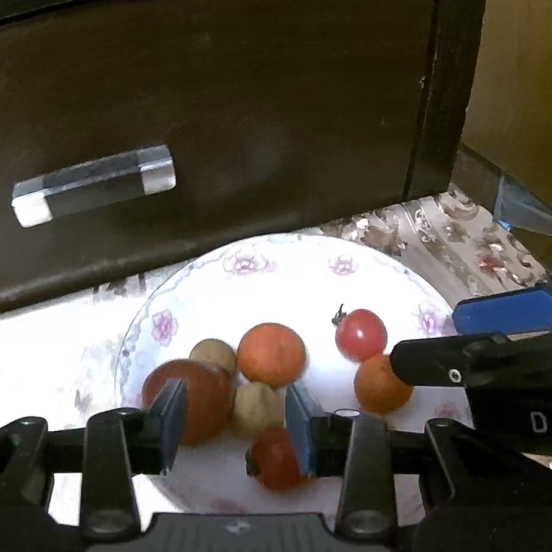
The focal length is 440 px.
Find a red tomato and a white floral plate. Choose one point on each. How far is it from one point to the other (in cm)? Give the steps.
Red tomato: pixel (362, 333), depth ≈ 22.1 cm
White floral plate: pixel (293, 280), depth ≈ 26.5 cm
Offset in the image plane ≈ 4.2 cm
Depth offset = 26.5 - 22.1 = 4.4 cm
Straight-line distance = sqrt(offset in the image plane^2 + depth offset^2) = sqrt(4.2^2 + 4.4^2) = 6.1 cm
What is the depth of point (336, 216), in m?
0.31
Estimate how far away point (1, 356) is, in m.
0.25
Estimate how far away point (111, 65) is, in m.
0.19
